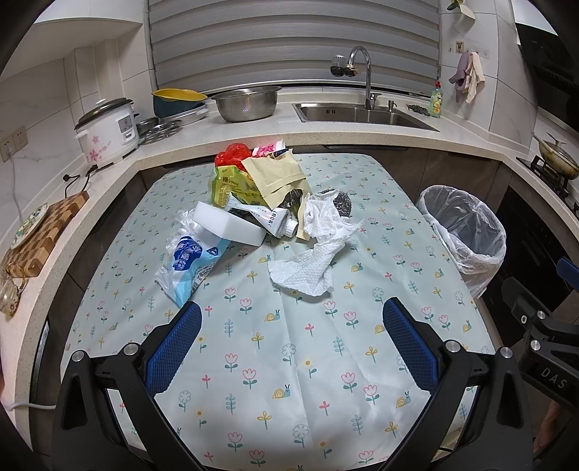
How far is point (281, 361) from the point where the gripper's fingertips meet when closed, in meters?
0.139

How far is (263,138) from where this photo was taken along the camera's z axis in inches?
23.24

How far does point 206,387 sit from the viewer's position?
195 mm

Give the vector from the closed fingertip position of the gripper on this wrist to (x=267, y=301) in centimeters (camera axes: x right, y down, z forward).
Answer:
(-3.0, 5.2, 15.1)

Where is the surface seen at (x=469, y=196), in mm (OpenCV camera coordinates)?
(470, -101, 441)

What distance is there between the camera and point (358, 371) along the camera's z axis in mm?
204

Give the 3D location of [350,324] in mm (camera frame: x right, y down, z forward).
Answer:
(73, 108, 248)

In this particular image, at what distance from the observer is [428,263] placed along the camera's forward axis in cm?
30.4

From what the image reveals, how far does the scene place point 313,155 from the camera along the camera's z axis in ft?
2.034

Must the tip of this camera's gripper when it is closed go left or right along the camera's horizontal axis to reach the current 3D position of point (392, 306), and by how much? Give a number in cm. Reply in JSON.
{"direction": "right", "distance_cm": 5.2}

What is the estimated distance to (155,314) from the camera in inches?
10.47

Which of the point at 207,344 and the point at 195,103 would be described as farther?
the point at 195,103

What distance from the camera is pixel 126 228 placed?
17.08 inches

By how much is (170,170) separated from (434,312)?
0.768 meters

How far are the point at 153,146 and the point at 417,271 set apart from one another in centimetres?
86.3

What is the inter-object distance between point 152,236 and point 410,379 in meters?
0.497

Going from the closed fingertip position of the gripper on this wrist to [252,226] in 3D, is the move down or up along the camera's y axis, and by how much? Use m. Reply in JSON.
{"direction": "up", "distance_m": 0.048}

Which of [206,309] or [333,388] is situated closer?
[333,388]

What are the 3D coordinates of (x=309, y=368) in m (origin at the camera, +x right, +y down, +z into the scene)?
(0.020, 0.145, 0.213)

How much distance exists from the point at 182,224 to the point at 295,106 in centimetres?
82.4

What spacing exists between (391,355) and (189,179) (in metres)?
0.618

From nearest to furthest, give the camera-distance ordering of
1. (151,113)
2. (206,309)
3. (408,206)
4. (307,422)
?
(307,422) → (206,309) → (408,206) → (151,113)

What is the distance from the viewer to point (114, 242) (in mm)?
397

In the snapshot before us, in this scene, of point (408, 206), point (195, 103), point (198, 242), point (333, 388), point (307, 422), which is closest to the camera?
point (307, 422)

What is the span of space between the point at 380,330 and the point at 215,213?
25.7cm

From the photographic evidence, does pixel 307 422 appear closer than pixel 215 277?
Yes

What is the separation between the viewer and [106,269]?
33.4 cm
